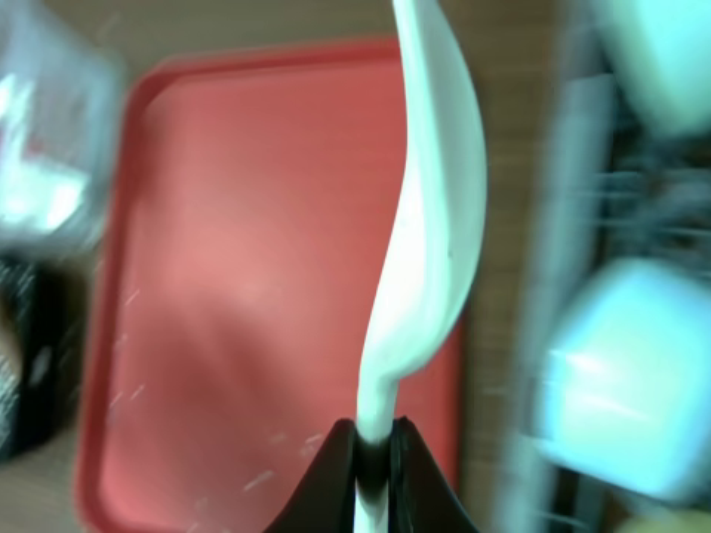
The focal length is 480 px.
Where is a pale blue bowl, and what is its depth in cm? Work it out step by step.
Location: (643, 369)
Edges: (612, 482), (688, 278)
Apparent size = sqrt((688 - 612)^2 + (482 - 278)^2) = 218 px
True size: about 9.9 cm
Distance from the camera = focal length * true size / apparent size = 480 * 9.9 / 218 = 21.8 cm
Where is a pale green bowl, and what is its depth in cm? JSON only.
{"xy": [686, 59], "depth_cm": 22.9}
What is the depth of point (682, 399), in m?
0.193
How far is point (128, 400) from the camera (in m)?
0.398
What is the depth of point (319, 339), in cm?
36.7
